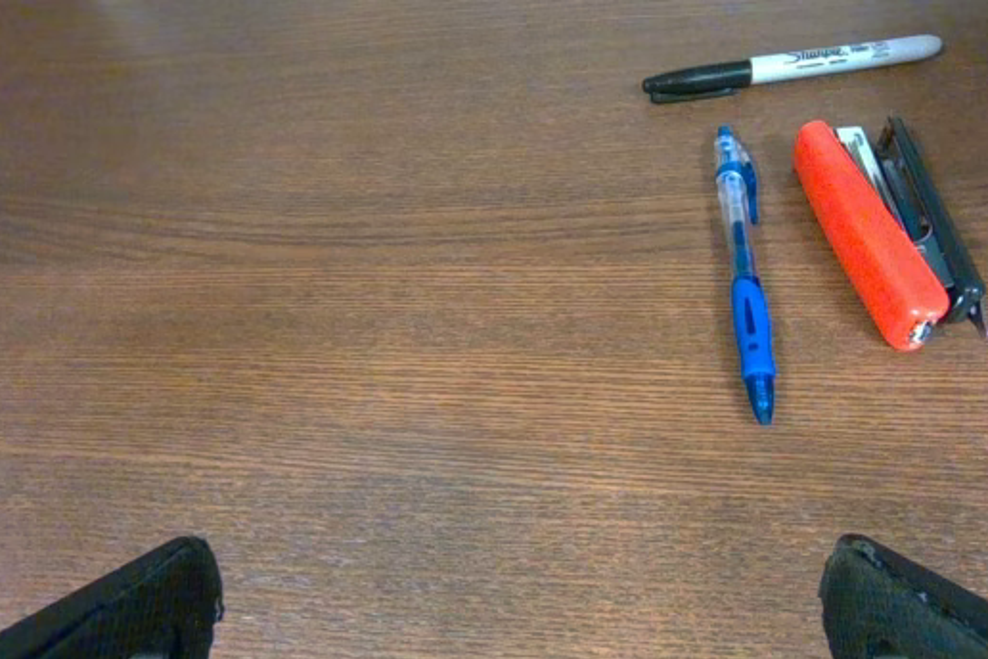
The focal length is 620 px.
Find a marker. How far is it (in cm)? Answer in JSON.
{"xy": [699, 83], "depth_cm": 29.7}
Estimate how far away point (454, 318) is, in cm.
25.4
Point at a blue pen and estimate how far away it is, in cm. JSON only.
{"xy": [738, 175], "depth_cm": 25.9}
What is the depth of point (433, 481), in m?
0.22
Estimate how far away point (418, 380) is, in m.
0.24
